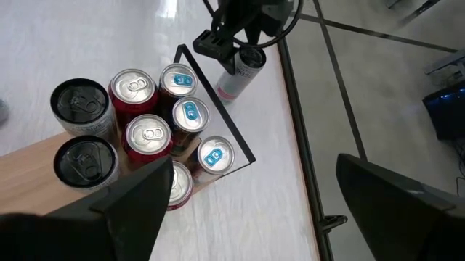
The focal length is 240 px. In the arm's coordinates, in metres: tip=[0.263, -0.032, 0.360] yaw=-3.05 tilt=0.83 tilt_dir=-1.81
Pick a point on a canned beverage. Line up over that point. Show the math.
Canned beverage: pixel (86, 162)
Spot straight below the gripper: (168, 218)
Gap right in the picture ≈ -0.107 m
Gap up in the picture ≈ 0.039 m
Picture right, in the arm's axes = (cos(yaw), sin(yaw)) = (cos(-3.05), sin(-3.05)) = (-0.996, -0.091)
Picture up, in the arm's axes = (-sin(yaw), cos(yaw)) = (0.091, -0.996)
Move = gap right · picture right + gap up · picture up = -0.107 · (-0.996, -0.091) + 0.039 · (0.091, -0.996) = (0.110, -0.029) m
Goal = tip + move = (0.263, -0.032) + (0.110, -0.029) = (0.373, -0.061) m
Length of the move = √(0.110² + (-0.029)²) = 0.114 m
Already lined up (within 0.02 m)? 0.114 ≥ 0.02, so no
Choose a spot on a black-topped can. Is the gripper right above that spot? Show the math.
Black-topped can: pixel (80, 98)
Spot straight below the gripper: (168, 218)
Gap right in the picture ≈ -0.127 m
Gap up in the picture ≈ 0.107 m
Picture right, in the arm's axes = (cos(yaw), sin(yaw)) = (cos(-3.05), sin(-3.05)) = (-0.996, -0.091)
Picture up, in the arm's axes = (-sin(yaw), cos(yaw)) = (0.091, -0.996)
Move = gap right · picture right + gap up · picture up = -0.127 · (-0.996, -0.091) + 0.107 · (0.091, -0.996) = (0.136, -0.095) m
Goal = tip + move = (0.263, -0.032) + (0.136, -0.095) = (0.399, -0.127) m
Length of the move = √(0.136² + (-0.095)²) = 0.166 m
Lined up (within 0.02 m)? 0.166 ≥ 0.02, so no
